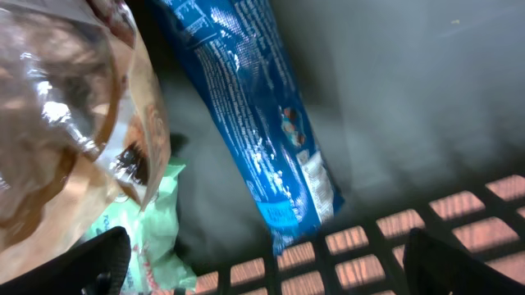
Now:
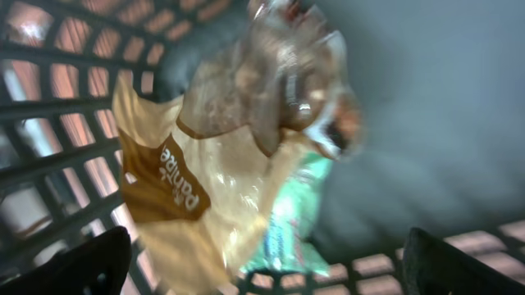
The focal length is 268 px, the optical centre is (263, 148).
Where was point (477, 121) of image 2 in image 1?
[358, 104]
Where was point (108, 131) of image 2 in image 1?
out of view
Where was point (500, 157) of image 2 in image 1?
[379, 145]
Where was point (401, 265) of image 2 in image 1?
[276, 272]
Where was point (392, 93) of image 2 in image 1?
hidden
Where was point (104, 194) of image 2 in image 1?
out of view
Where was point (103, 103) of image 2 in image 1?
out of view
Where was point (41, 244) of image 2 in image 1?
out of view
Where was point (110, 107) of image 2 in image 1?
out of view
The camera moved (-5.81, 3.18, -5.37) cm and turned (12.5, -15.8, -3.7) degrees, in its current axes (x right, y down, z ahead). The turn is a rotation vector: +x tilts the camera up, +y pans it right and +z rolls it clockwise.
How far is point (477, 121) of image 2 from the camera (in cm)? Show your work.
In image 1: (358, 104)
Lens distortion: small
Without the rotation = (358, 104) rotated by (-12.5, 15.8, 3.7) degrees = (453, 171)
Shift in y = 171 - 121 = 50 px
Pixels from centre = 171 - 148 = 23 px
Depth = (focal length * move down - pixels from centre * move ahead) / shift = (268 * 3.18 - 23 * (-5.37)) / 50 = (852.24 - (-123.51)) / 50 = 975.75 / 50 = 19.5 cm
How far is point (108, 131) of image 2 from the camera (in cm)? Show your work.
In image 1: out of view, so can't triangulate
Depth by eye: about 18.7 cm
